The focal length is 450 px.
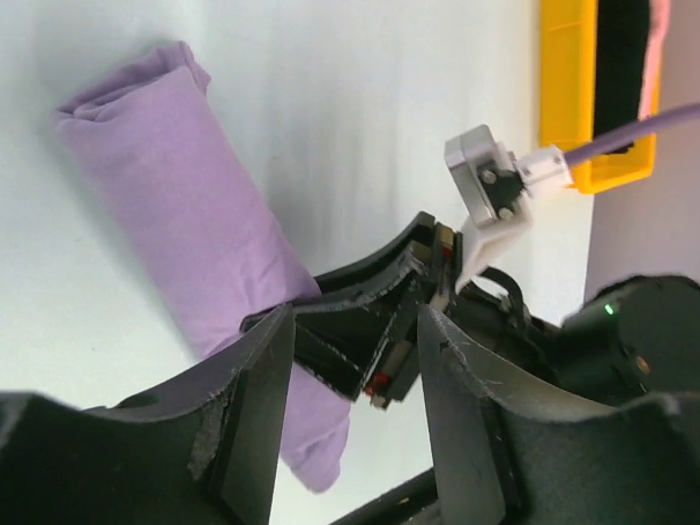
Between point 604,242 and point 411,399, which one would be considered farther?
point 604,242

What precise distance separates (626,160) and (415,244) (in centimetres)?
53.5

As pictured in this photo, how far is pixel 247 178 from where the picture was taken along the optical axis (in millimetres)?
246

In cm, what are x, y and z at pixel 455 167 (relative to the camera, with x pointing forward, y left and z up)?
(20.1, -4.7, 4.3)

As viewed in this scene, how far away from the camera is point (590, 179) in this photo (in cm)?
52.3

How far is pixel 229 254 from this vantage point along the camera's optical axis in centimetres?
24.0

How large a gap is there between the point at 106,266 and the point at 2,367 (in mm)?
66

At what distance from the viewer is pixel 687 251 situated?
653 millimetres

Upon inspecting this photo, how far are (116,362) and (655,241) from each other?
2.448ft

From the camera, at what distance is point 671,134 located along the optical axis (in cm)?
65.8

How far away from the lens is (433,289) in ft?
0.709

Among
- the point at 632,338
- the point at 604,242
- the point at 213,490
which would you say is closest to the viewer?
the point at 213,490

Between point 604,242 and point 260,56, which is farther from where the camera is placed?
point 604,242

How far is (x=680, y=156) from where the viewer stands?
0.652 metres

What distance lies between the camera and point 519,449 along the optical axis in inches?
2.23

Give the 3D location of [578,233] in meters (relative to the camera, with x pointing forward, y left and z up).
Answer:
(0.647, -0.332, 0.043)

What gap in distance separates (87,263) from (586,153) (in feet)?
0.818

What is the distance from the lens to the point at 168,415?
0.203 ft

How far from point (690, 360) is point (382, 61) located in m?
0.290

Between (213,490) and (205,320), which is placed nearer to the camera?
(213,490)

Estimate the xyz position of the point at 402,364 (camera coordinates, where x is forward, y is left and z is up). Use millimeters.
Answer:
(244, -28, -55)

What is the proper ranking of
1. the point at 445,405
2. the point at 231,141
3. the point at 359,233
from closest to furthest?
the point at 445,405
the point at 231,141
the point at 359,233

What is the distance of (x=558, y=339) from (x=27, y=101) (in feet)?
0.912
